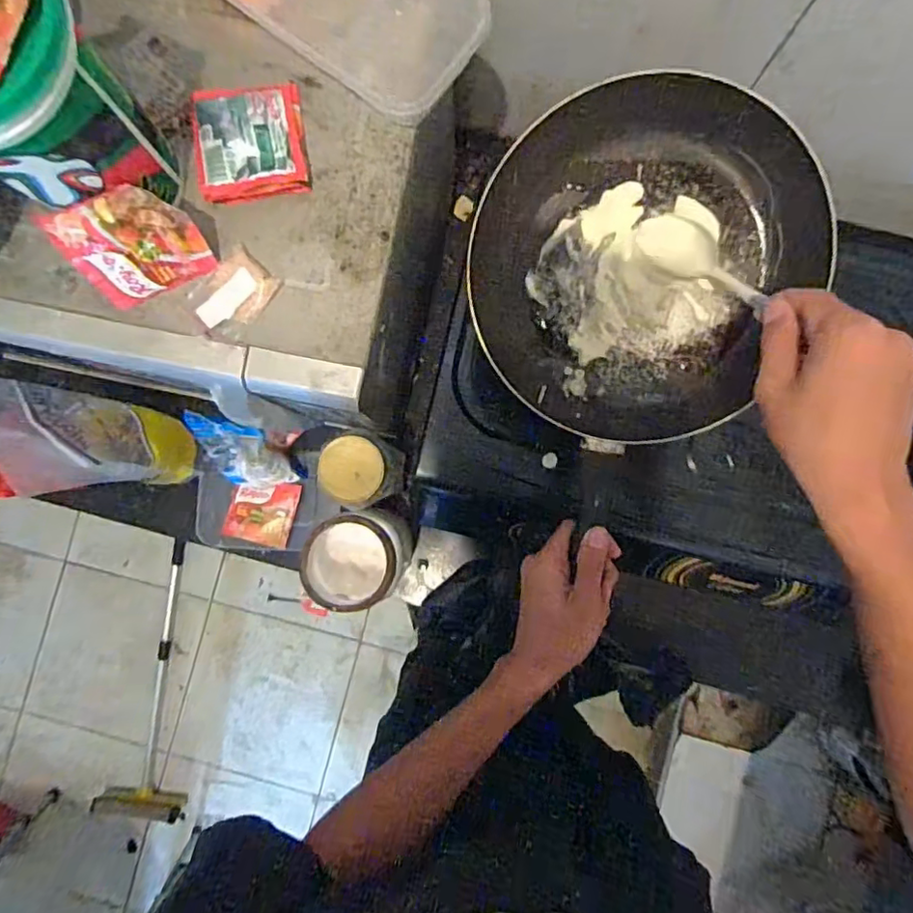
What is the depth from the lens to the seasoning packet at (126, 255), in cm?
40.1
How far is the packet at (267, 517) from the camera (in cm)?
69.3
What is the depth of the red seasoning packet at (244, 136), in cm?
42.5
